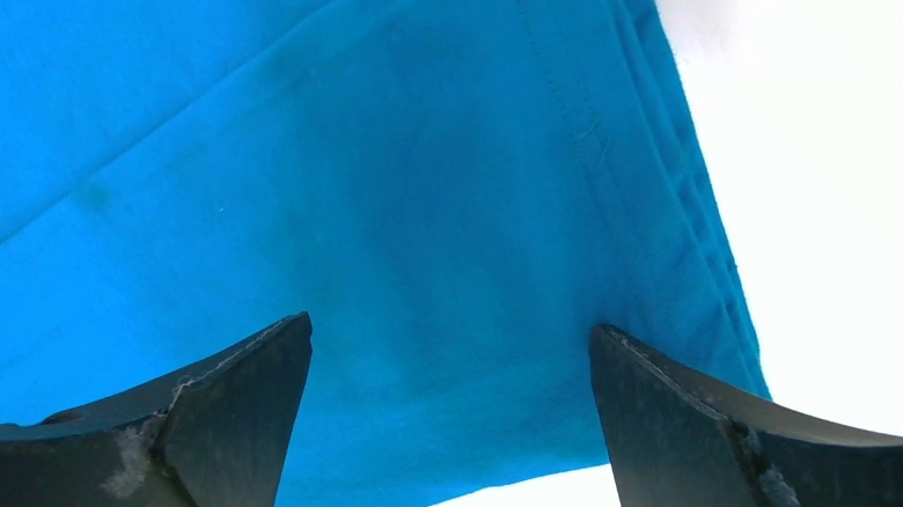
Projected onto the approach axis, the distance from the fingertips to the blue cloth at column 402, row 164 comes to 4.3 cm.
The off-center distance of the blue cloth from the gripper centerline is 1.4 cm left.
